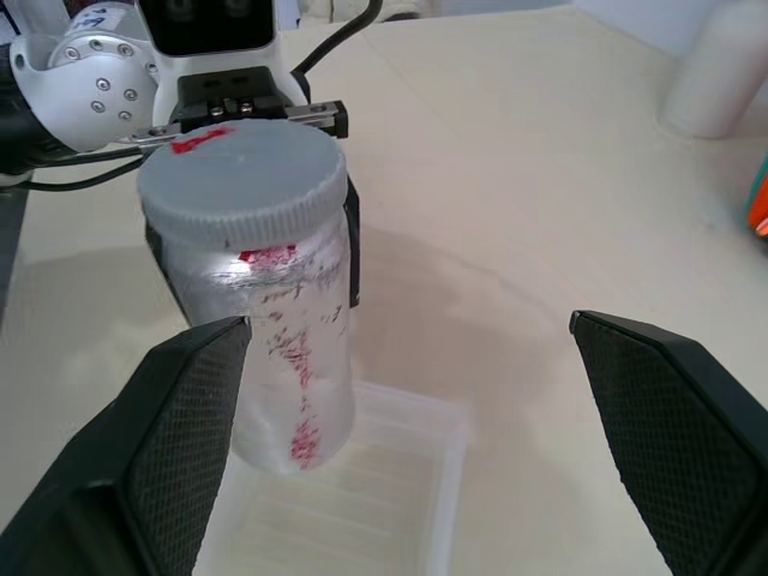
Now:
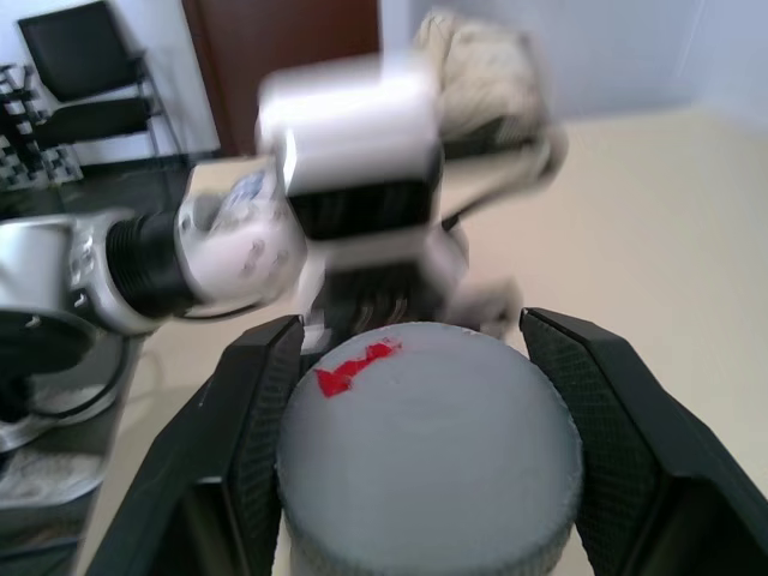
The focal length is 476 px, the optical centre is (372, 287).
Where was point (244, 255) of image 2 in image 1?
[91, 93]
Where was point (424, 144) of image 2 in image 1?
out of view
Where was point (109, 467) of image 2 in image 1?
out of view
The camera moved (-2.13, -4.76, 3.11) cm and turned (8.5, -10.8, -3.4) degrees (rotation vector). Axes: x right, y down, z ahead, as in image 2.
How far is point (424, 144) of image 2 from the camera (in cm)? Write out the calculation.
Match in image 1: out of view, so can't triangulate
Estimated depth ≈ 11.3 cm
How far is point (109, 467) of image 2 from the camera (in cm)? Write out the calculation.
Match in image 1: out of view, so can't triangulate
Estimated depth ≈ 28.9 cm
